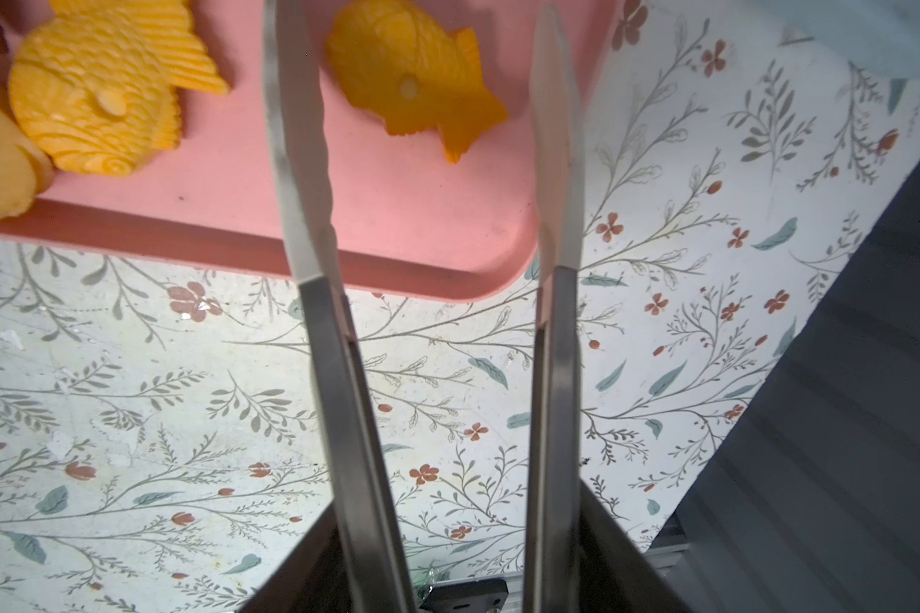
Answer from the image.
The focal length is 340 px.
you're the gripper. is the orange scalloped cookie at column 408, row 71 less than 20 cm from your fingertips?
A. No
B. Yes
B. Yes
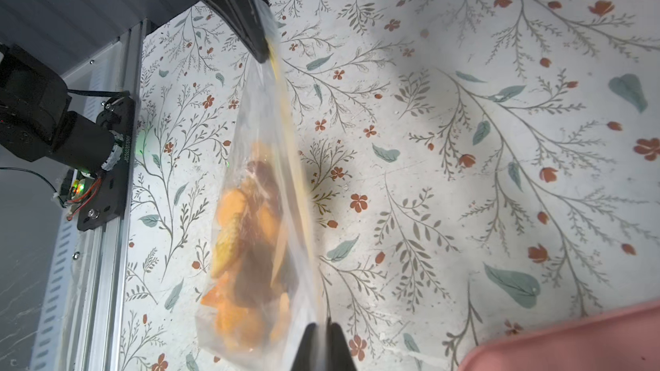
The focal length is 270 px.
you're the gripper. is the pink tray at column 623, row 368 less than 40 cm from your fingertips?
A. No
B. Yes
B. Yes
